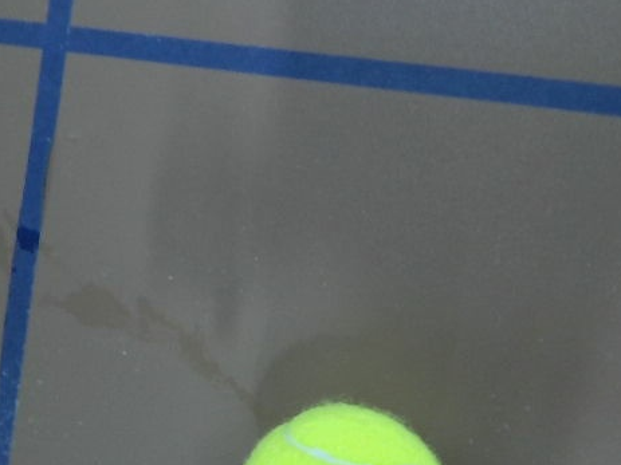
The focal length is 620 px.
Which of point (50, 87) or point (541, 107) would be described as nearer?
point (541, 107)

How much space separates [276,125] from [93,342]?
0.362 feet

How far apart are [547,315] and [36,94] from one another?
0.207 m

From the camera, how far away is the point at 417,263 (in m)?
0.221

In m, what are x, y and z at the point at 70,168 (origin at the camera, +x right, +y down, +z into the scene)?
(-0.093, -0.025, 0.237)

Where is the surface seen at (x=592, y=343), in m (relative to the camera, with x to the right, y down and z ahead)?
(0.096, 0.038, 0.215)

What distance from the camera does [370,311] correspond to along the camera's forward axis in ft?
0.737

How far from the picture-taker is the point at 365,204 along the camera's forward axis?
222mm

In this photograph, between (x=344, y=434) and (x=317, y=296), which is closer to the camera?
(x=344, y=434)

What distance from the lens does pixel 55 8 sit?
234mm

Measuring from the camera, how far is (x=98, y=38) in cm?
23.2

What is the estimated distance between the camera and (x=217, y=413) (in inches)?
9.26

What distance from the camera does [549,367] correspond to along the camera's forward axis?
0.714ft

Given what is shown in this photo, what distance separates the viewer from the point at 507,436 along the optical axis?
0.725 feet

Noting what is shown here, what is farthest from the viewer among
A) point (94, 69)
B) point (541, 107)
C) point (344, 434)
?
point (94, 69)

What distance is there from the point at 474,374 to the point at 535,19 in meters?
0.125

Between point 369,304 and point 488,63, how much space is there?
9.4cm

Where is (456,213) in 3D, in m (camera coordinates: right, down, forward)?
(0.051, -0.007, 0.218)

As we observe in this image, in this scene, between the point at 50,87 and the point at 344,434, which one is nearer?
the point at 344,434

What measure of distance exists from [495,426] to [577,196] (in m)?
0.085

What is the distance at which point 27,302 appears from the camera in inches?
9.60

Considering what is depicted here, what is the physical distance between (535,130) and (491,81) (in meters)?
0.023

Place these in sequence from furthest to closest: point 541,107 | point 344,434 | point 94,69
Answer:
point 94,69
point 541,107
point 344,434
